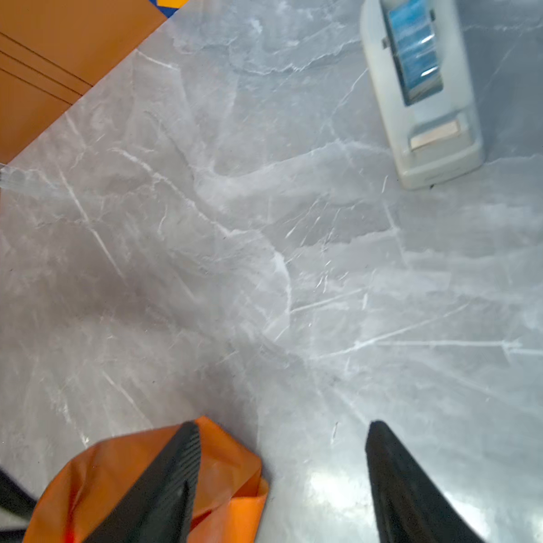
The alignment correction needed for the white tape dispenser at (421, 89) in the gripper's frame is 0.085 meters to the right and 0.095 meters up.
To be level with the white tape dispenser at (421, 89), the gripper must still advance 0.154 meters.
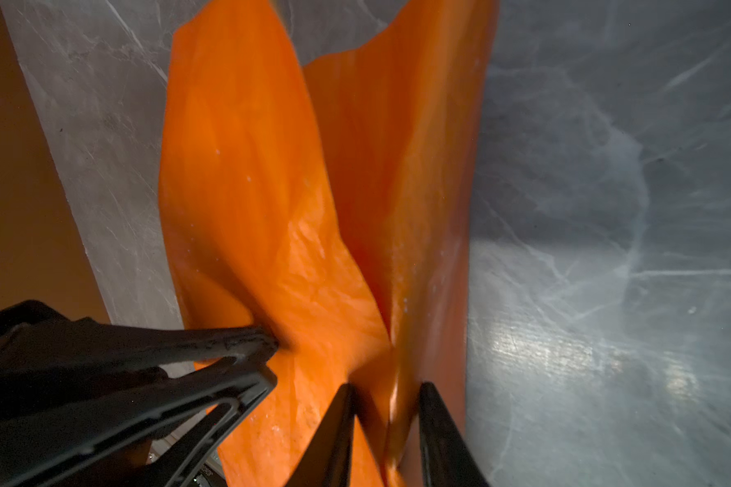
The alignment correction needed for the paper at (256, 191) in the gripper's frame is 0.044 meters to the left and 0.060 meters up.
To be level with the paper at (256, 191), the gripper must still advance 0.026 meters.
